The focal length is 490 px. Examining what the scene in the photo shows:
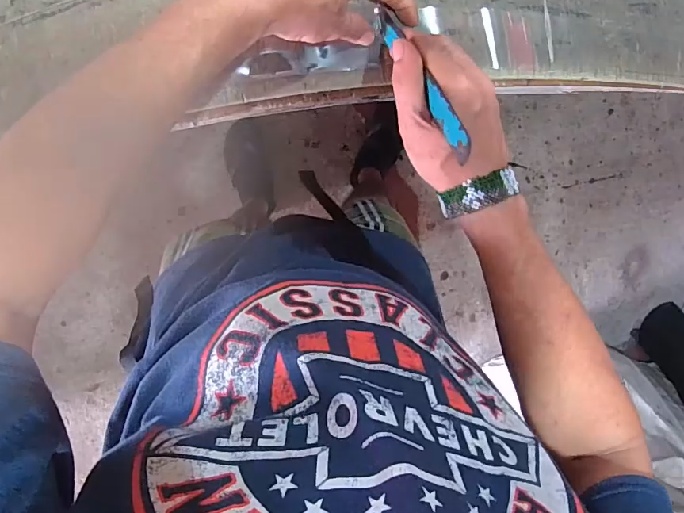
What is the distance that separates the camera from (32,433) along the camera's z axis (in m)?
0.17

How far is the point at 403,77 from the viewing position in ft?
1.04

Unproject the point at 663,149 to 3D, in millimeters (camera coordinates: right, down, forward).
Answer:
(1086, -371, 1358)

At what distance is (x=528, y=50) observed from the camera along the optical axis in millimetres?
394

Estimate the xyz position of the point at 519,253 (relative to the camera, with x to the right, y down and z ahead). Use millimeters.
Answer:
(124, -3, 327)

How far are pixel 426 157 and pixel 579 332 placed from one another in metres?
0.17

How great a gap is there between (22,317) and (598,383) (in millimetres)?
366

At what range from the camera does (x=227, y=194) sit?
3.909 ft

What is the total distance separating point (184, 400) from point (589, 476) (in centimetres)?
28.9

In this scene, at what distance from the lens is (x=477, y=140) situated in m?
0.31

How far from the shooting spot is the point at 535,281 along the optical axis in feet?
1.06

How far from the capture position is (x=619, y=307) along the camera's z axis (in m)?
1.58

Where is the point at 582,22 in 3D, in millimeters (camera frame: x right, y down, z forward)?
(234, -227, 392)

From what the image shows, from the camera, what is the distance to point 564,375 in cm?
31.6

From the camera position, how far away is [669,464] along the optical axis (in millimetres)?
957

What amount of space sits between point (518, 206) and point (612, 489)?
0.692 ft
